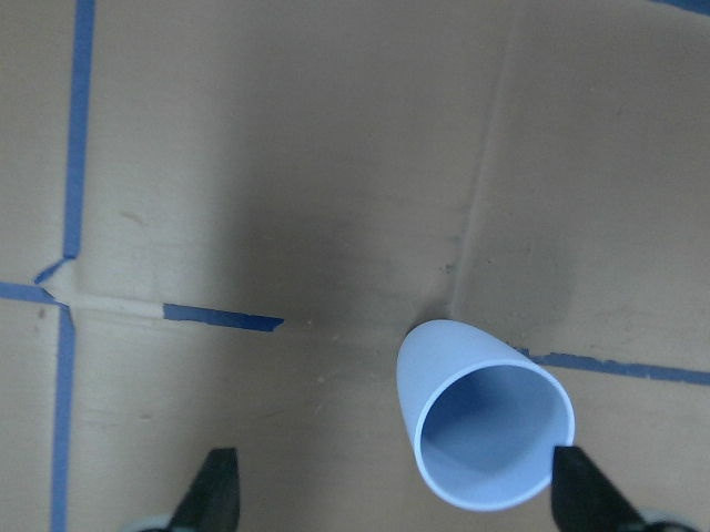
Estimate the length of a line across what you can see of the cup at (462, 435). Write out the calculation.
True size: about 7.8 cm
Opposite edges: (432, 489), (512, 349)
Apparent size = sqrt((512 - 432)^2 + (489 - 349)^2) = 161 px
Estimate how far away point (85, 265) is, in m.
0.32
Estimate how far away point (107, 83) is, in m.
0.30
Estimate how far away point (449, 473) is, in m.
0.27
